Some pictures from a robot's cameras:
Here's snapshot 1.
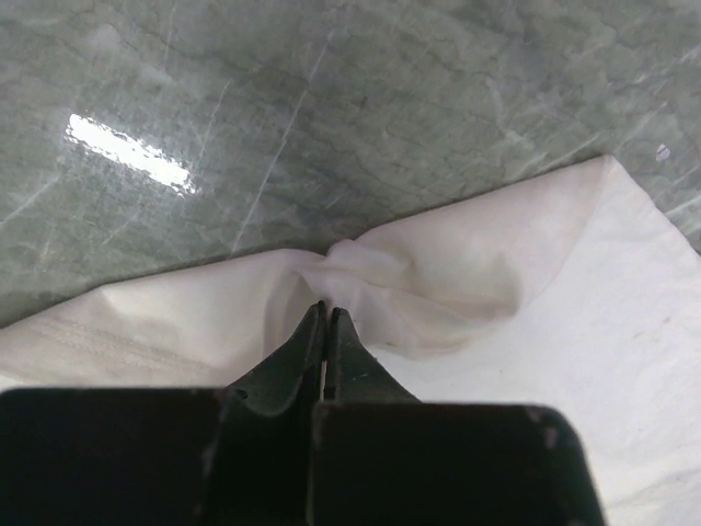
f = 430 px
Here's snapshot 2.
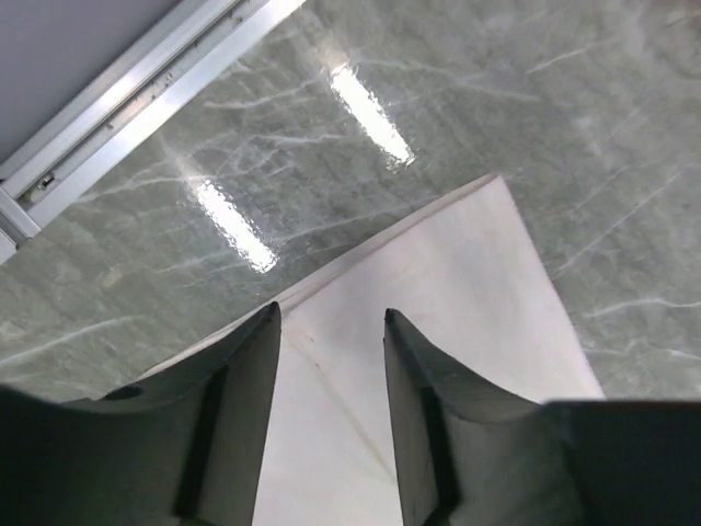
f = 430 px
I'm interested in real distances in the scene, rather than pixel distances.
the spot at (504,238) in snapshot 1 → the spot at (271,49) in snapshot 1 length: 10 cm.
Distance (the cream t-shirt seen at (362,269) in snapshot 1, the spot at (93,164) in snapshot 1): 9 cm.
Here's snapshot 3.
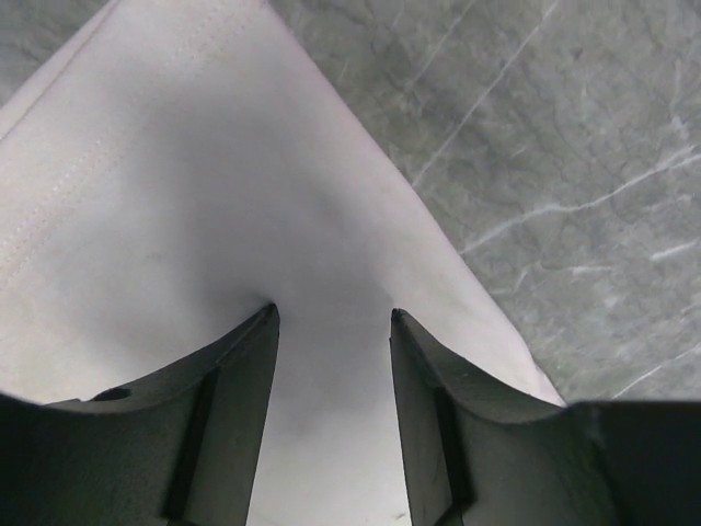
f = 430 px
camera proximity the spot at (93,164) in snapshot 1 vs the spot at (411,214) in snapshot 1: The spot at (93,164) in snapshot 1.
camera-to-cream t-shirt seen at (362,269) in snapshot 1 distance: 15 cm.
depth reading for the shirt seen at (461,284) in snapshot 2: 24 cm.
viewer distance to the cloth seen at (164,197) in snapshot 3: 13 cm.
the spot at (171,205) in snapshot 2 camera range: 22 cm.
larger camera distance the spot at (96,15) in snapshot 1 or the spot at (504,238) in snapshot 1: The spot at (504,238) in snapshot 1.
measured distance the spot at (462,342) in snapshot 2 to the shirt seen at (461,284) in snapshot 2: 4 cm.
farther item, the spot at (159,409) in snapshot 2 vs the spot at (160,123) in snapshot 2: The spot at (160,123) in snapshot 2.
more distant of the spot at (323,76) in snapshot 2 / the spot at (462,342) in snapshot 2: The spot at (462,342) in snapshot 2.
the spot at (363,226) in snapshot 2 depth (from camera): 23 cm.
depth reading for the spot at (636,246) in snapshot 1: 19 cm.
